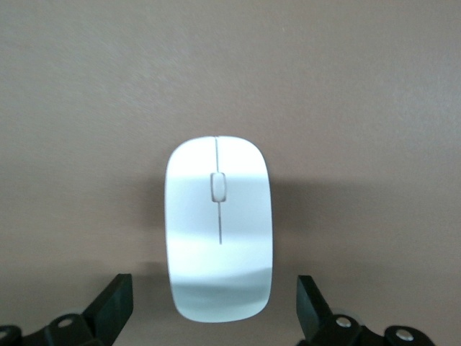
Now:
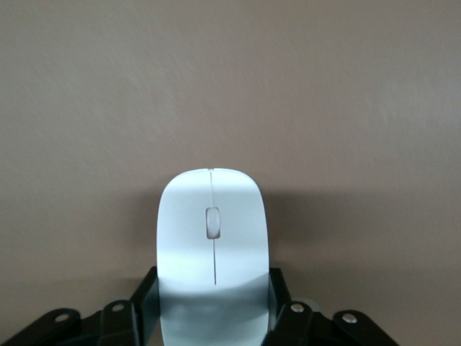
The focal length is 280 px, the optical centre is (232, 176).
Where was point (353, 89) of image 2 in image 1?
[371, 42]
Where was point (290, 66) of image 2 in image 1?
[309, 13]
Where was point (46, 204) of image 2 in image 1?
[55, 134]
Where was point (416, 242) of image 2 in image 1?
[418, 205]
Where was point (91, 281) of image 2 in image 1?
[96, 214]
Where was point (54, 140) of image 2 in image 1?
[65, 70]
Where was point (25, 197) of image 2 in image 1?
[35, 126]
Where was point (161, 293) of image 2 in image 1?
moved
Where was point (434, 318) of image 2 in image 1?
[426, 282]
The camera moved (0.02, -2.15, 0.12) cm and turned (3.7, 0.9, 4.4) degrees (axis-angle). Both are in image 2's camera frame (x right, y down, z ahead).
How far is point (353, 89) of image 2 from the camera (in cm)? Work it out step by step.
Match in image 1: (371, 42)
Lens distortion: small
Corrected for the turn = (371, 42) rotated by (-3.7, -0.9, -4.4) degrees = (352, 55)
Shift in y = 55 - 89 = -34 px
Pixels from centre = 55 - 176 = -121 px
Depth = (focal length * move down - pixels from centre * move ahead) / shift = (280 * (-2.15) - (-121) * 0.12) / (-34) = (-602 - (-14.52)) / (-34) = -587.48 / (-34) = 17.3 cm
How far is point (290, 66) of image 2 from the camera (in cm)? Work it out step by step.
Match in image 1: (309, 13)
Lens distortion: small
Corrected for the turn = (309, 13) rotated by (-3.7, -0.9, -4.4) degrees = (290, 32)
Shift in y = 32 - 66 = -34 px
Pixels from centre = 32 - 176 = -144 px
Depth = (focal length * move down - pixels from centre * move ahead) / shift = (280 * (-2.15) - (-144) * 0.12) / (-34) = (-602 - (-17.28)) / (-34) = -584.72 / (-34) = 17.2 cm
